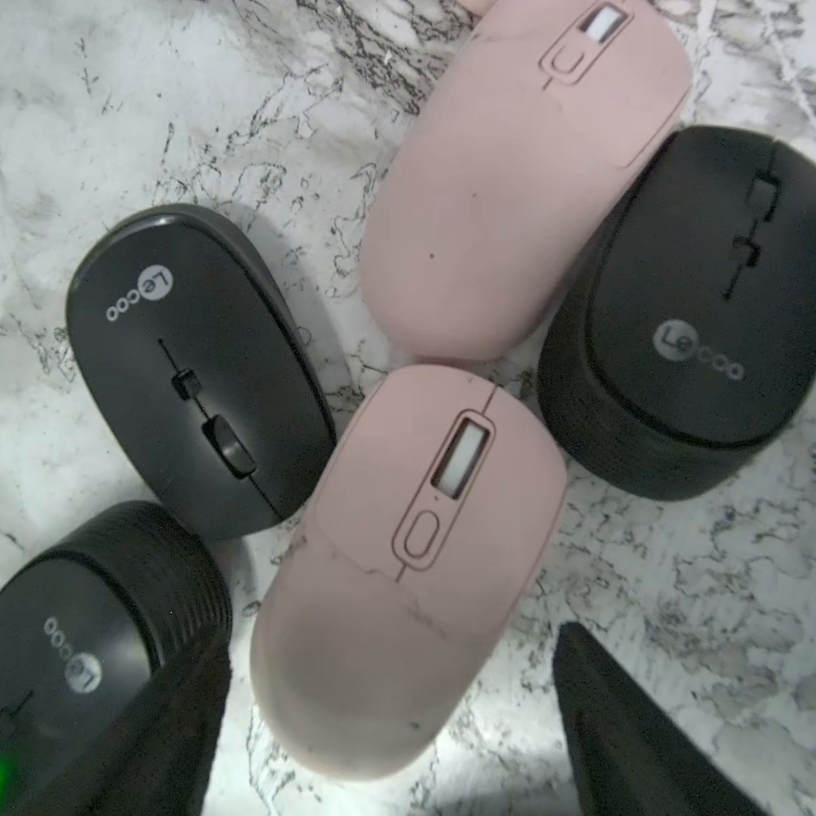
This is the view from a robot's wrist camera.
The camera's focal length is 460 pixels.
fingertips to the pale pink mouse at [409, 565], full move in tool frame pls
Use a full sentence.

To touch the pale pink mouse at [409, 565], the robot must shift its gripper 2 mm to the right, 11 mm up and 13 mm forward.

